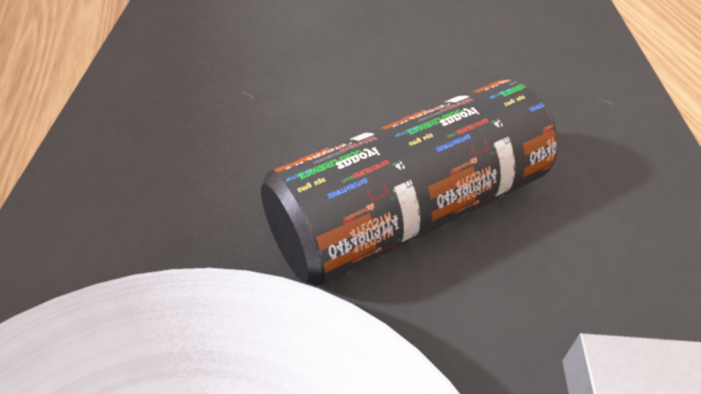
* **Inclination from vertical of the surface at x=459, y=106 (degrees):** 76
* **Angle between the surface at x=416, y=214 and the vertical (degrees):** 18
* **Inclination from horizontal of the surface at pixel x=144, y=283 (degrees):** 47
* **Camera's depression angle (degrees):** 47
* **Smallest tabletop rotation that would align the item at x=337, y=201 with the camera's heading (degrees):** 59
